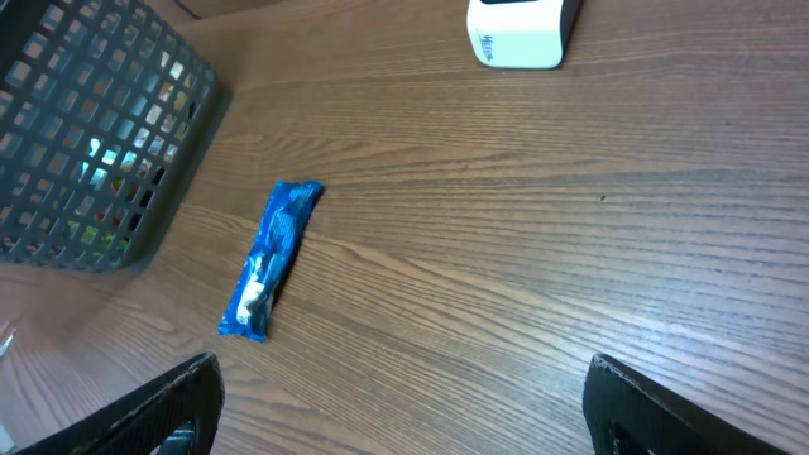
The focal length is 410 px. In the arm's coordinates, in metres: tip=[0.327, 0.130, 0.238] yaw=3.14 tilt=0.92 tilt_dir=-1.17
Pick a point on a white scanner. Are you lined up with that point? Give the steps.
White scanner: pixel (521, 29)
Spot straight below the gripper: (556, 389)
Gap right in the picture: about 0.016 m (measured in the arm's xy plane; from this camera angle, the point appears left of the landing spot)
Gap up in the picture: about 0.296 m
Picture right, in the arm's axes = (cos(yaw), sin(yaw)) = (cos(3.14), sin(3.14)) = (-1.000, 0.002)
Picture up, in the arm's axes = (-sin(yaw), cos(yaw)) = (-0.002, -1.000)
Move = gap right * picture right + gap up * picture up = 0.016 * (-1.000, 0.002) + 0.296 * (-0.002, -1.000) = (-0.017, -0.296) m
Target = tip + move = (0.327, 0.130) + (-0.017, -0.296) = (0.310, -0.166) m
Length of the move = sqrt((-0.017)^2 + (-0.296)^2) = 0.296 m
Lined up (within 0.02 m)? 0.296 >= 0.02, so no
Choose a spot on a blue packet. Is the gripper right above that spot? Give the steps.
Blue packet: pixel (293, 197)
Spot straight below the gripper: (556, 389)
Gap right in the picture: about -0.261 m
Gap up in the picture: about 0.206 m
Picture right, in the arm's axes = (cos(yaw), sin(yaw)) = (cos(3.14), sin(3.14)) = (-1.000, 0.002)
Picture up, in the arm's axes = (-sin(yaw), cos(yaw)) = (-0.002, -1.000)
Move = gap right * picture right + gap up * picture up = -0.261 * (-1.000, 0.002) + 0.206 * (-0.002, -1.000) = (0.261, -0.207) m
Target = tip + move = (0.327, 0.130) + (0.261, -0.207) = (0.588, -0.077) m
Length of the move = sqrt(0.261^2 + (-0.207)^2) = 0.333 m
Lined up (within 0.02 m)? 0.333 >= 0.02, so no
